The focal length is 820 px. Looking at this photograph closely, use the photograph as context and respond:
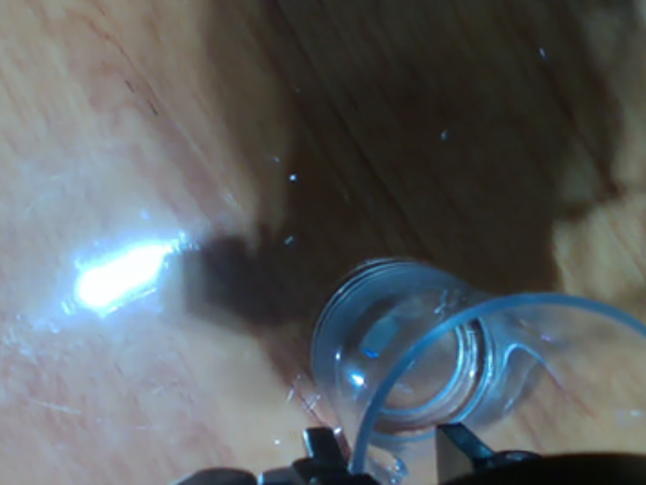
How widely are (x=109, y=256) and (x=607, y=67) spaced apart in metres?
0.210

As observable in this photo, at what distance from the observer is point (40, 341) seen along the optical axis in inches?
12.24

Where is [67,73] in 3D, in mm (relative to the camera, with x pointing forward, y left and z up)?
(304, 96, 64)

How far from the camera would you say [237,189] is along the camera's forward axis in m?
0.318

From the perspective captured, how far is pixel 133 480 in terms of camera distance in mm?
322

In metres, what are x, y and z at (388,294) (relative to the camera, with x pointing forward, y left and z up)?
(0.328, -0.026, -0.021)

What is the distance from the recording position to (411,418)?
33.0 centimetres

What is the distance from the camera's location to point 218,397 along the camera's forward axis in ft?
1.066

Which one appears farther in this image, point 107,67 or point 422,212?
point 422,212

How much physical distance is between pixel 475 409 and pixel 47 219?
0.612 ft

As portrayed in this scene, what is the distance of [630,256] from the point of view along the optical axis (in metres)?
0.349

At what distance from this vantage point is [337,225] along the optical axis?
327 mm

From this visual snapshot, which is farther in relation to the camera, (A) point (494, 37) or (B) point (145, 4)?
(A) point (494, 37)

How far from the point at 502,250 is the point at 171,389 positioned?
14.5 cm

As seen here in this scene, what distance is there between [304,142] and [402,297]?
73 mm

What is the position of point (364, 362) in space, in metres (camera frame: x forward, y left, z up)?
(0.324, -0.016, -0.047)

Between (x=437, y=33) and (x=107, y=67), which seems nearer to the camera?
(x=107, y=67)

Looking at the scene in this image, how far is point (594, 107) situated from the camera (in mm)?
340

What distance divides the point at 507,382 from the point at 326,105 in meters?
0.134

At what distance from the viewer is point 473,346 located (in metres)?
0.338

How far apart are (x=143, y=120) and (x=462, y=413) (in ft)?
0.566
